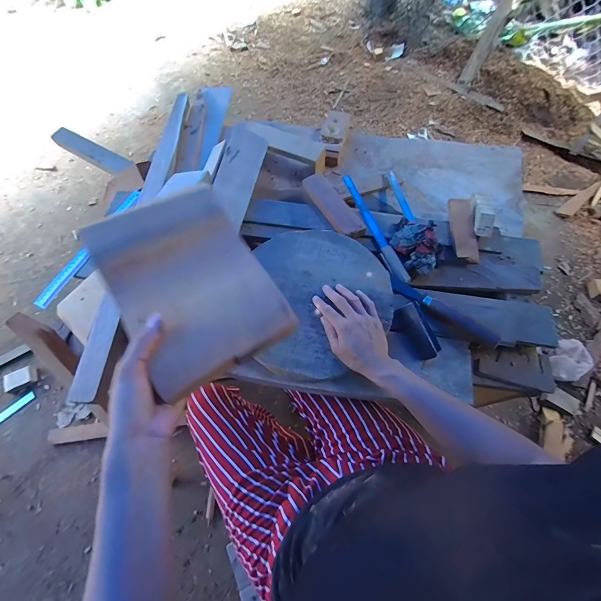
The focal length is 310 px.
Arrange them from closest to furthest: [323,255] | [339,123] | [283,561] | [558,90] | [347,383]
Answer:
[283,561], [347,383], [323,255], [339,123], [558,90]

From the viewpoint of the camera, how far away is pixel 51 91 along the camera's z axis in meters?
1.96

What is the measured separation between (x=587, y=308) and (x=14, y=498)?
7.646 ft

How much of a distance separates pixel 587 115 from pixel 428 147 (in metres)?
1.83

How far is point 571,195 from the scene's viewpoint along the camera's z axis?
5.168 feet

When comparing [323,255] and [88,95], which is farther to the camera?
[88,95]

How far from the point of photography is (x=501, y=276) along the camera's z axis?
0.62 meters

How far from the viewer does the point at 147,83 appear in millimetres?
2029

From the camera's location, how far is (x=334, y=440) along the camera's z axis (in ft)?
1.83

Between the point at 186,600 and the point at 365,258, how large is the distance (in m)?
1.14

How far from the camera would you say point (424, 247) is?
0.59 meters

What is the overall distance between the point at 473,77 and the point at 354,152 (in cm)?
159.0

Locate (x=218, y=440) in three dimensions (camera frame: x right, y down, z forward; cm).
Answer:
(-15.0, 25.7, 56.3)

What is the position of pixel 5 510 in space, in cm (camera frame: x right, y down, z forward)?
(-100.6, 71.5, 104.4)

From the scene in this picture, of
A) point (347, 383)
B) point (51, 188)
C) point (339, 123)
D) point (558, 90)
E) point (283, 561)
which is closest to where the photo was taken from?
point (283, 561)

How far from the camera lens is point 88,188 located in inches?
64.98

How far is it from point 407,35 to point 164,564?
2.88 metres

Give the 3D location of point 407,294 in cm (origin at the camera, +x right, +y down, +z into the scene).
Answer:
(20.6, -1.1, 58.6)

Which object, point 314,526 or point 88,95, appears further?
point 88,95

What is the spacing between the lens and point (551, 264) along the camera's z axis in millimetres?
1430

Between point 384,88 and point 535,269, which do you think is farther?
point 384,88

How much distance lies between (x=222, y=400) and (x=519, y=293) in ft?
2.07

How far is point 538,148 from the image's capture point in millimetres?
1751
